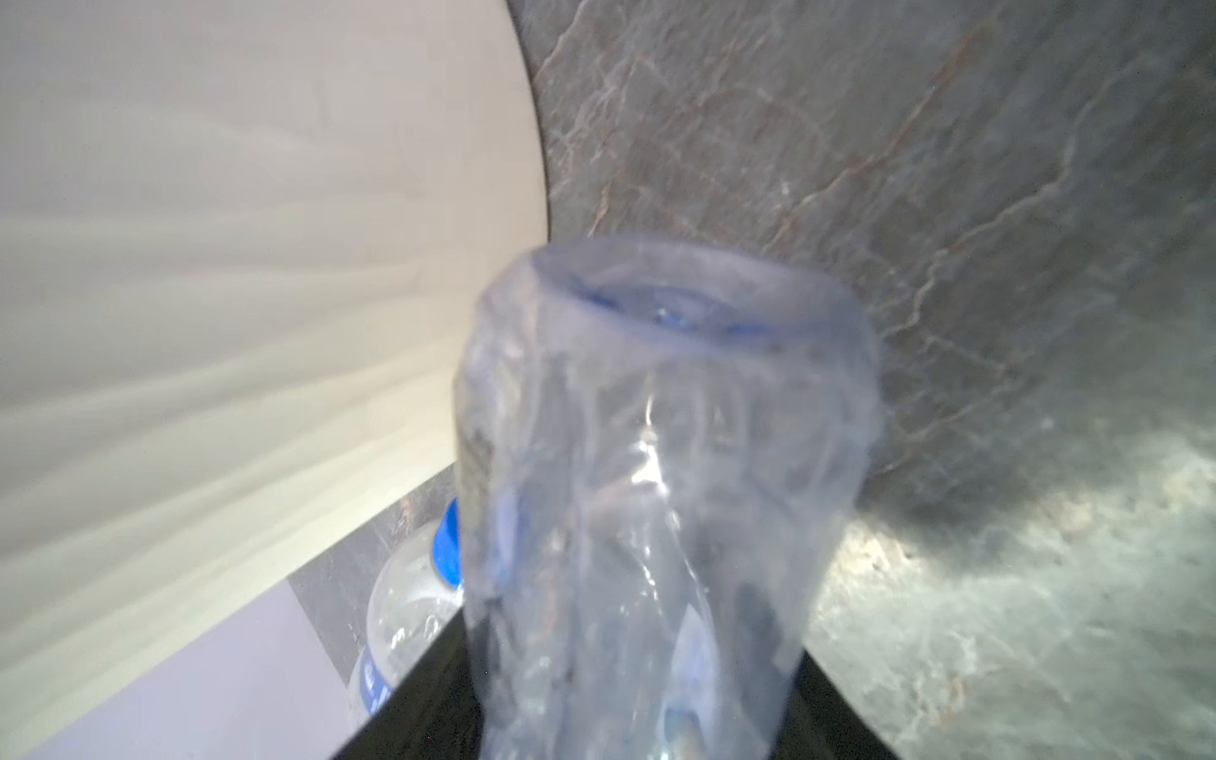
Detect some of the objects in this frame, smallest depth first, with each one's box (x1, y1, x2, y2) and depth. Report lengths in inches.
white lampshade: [0, 0, 547, 757]; 2.6 in
plastic bottle: [348, 500, 464, 723]; 6.2 in

